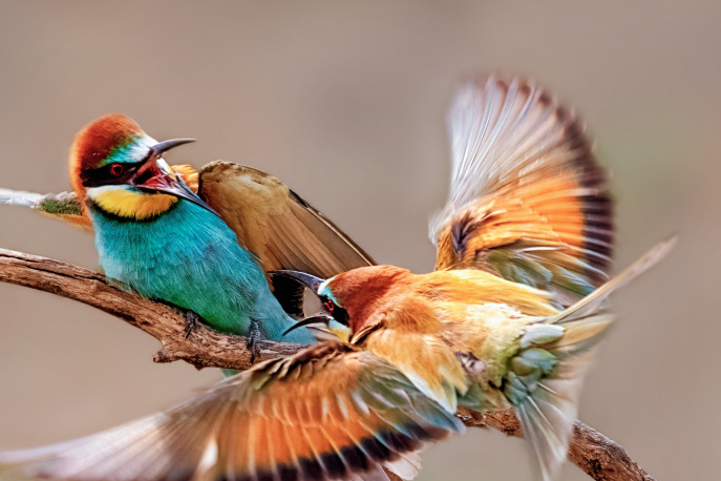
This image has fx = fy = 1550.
Estimate the distance from the camera to the bee-eater bird at (x=403, y=339).
598 mm
How far does the camera sit from pixel (x=248, y=203)?
725 mm
How far off is pixel (x=253, y=269) from whoever took this picture?
752 mm
How far from pixel (x=443, y=295) is the bee-eater bird at (x=403, y=339)?
34 mm
